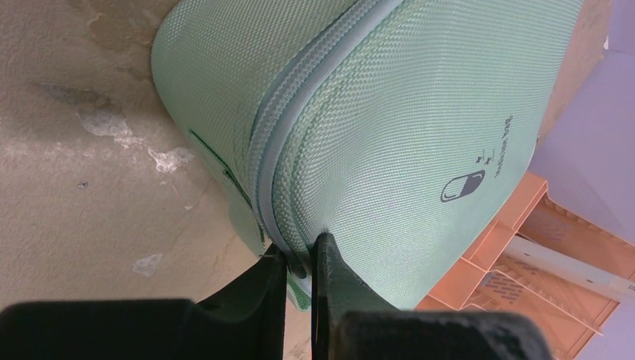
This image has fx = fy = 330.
> Is point [114, 116] at a shallower depth than point [499, 151]? (yes/no)
yes
> whether point [409, 126] is farther from the viewer than point [398, 41]
(yes/no)
yes
> For the log: distance between point [499, 151] and point [280, 305] (inches)? Roughly is fine. Tell me briefly.
approx 7 inches
> Point [191, 15] nearer to the lens than point [280, 305]? (yes/no)
no
